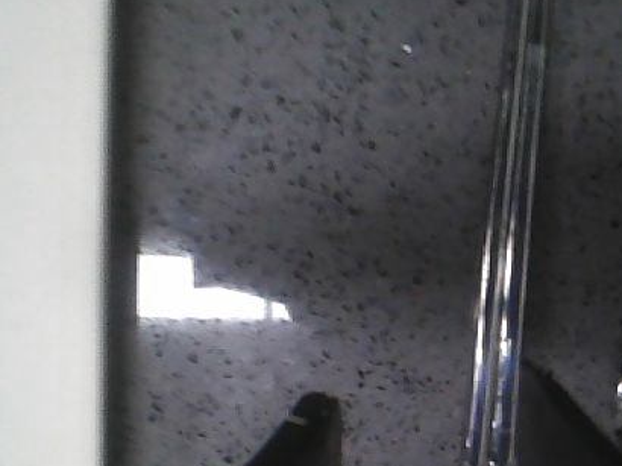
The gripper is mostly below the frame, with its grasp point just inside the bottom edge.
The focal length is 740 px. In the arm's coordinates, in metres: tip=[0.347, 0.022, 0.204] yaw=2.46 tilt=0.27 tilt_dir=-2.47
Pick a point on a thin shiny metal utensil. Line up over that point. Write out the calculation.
Thin shiny metal utensil: pixel (524, 64)
Where the gripper would land: (417, 330)
Error right in the image ~ 0.029 m
Error up in the image ~ 0.069 m
Image right, in the arm's axes = (cos(yaw), sin(yaw)) = (cos(2.46), sin(2.46)) = (-0.777, 0.630)
Image up, in the arm's axes = (-sin(yaw), cos(yaw)) = (-0.630, -0.777)
Move = error right * image right + error up * image up = 0.029 * (-0.777, 0.630) + 0.069 * (-0.630, -0.777) = (-0.066, -0.035) m
New position = tip + move = (0.347, 0.022) + (-0.066, -0.035) = (0.281, -0.013) m
Distance to move = sqrt((-0.066)**2 + (-0.035)**2) = 0.075 m
Lined up already (within 0.02 m)? 0.075 >= 0.02, so no
